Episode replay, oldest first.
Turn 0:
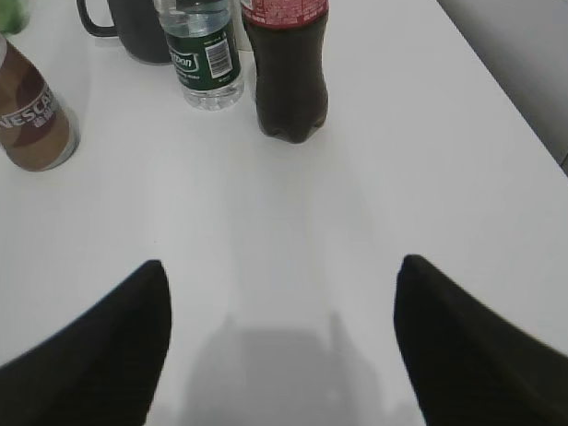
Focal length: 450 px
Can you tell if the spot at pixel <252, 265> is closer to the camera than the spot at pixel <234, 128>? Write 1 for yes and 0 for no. 1
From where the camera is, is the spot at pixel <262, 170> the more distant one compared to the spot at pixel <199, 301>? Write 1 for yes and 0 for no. 1
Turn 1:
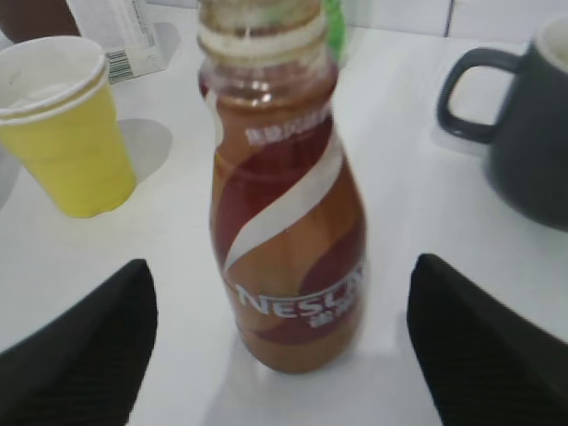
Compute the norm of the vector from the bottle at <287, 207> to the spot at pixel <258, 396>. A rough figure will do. 0.09 m
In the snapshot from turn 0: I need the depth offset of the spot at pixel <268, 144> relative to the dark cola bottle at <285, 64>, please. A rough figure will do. 0.06 m
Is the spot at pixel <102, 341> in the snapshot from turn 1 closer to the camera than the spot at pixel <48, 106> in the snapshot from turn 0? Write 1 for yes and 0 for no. 1
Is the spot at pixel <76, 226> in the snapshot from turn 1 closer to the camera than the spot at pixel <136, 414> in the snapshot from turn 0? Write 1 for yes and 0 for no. 0
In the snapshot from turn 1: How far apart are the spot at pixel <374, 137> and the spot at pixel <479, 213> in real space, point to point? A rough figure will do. 0.08 m
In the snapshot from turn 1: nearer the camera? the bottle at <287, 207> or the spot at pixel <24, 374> the spot at pixel <24, 374>
